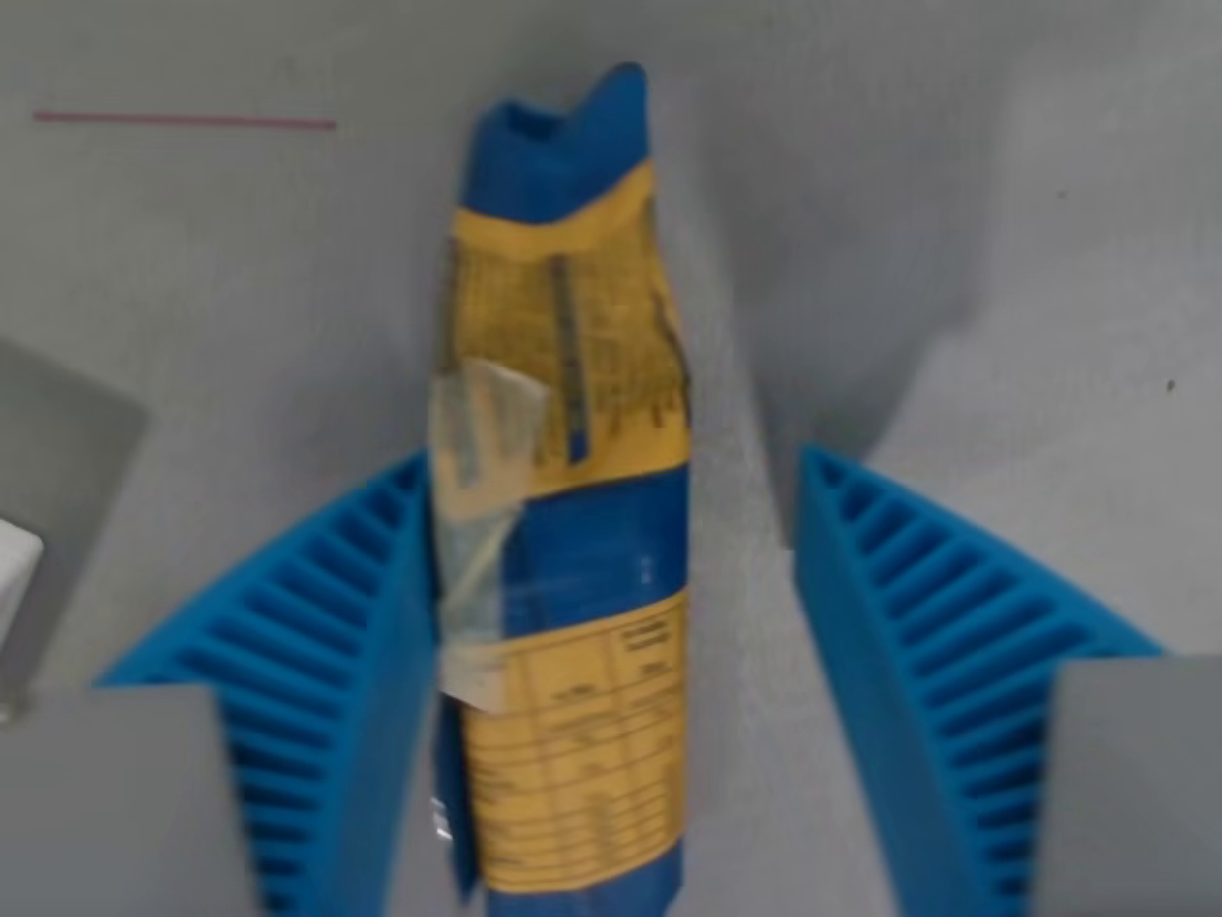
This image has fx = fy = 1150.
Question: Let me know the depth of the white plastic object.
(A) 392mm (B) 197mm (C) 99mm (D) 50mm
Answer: (B) 197mm

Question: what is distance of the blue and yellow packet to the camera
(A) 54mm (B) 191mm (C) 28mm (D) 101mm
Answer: (B) 191mm

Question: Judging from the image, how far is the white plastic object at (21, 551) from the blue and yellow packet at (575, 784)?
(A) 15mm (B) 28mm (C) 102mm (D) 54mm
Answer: (C) 102mm

